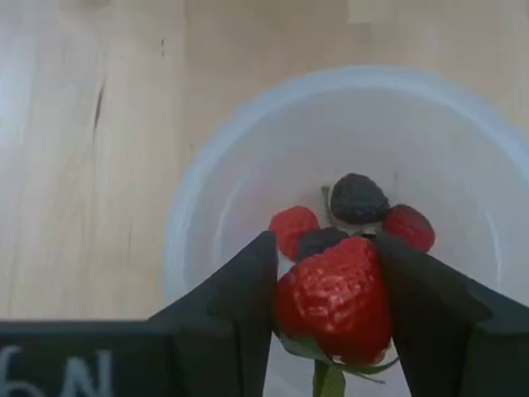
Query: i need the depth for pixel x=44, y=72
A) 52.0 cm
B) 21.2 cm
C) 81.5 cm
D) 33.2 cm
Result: B
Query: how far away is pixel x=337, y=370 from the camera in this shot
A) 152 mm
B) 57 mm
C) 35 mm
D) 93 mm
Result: D
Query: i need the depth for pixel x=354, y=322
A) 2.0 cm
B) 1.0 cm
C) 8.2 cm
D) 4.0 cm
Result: C
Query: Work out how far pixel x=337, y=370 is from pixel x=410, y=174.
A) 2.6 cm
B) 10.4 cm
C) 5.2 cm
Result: B
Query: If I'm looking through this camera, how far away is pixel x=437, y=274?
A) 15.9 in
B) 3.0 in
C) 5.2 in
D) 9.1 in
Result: B
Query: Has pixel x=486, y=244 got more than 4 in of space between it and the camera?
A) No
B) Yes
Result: B
